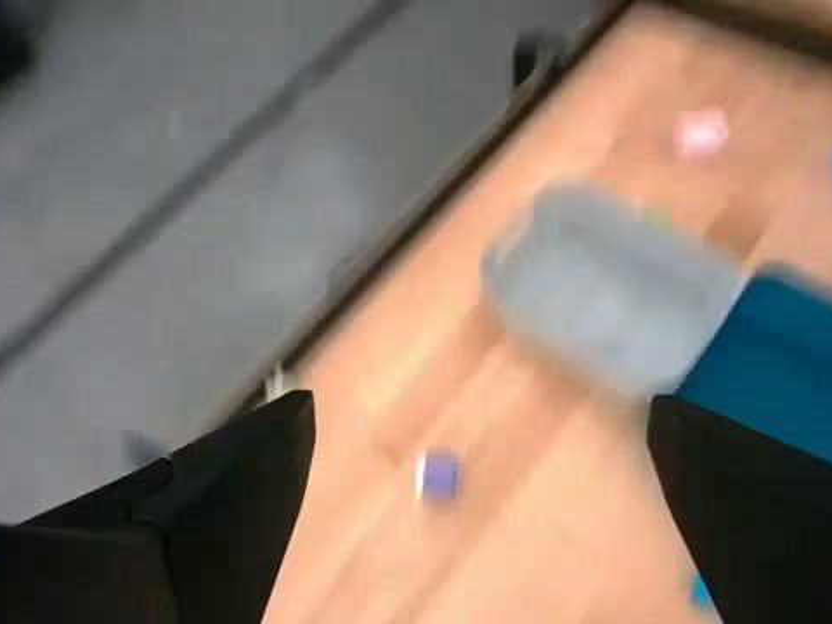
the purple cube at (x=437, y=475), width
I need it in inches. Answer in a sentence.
In reality, the purple cube at (x=437, y=475) is 1.6 in wide.
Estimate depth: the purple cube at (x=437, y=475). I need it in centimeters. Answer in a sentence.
The distance from the camera to the purple cube at (x=437, y=475) is 49.1 cm.
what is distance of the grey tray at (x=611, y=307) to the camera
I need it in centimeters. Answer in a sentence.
The range from the camera to the grey tray at (x=611, y=307) is 54.6 cm.
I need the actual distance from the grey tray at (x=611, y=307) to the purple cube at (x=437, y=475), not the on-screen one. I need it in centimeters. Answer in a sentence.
The real-world distance between the grey tray at (x=611, y=307) and the purple cube at (x=437, y=475) is approximately 23.2 cm.
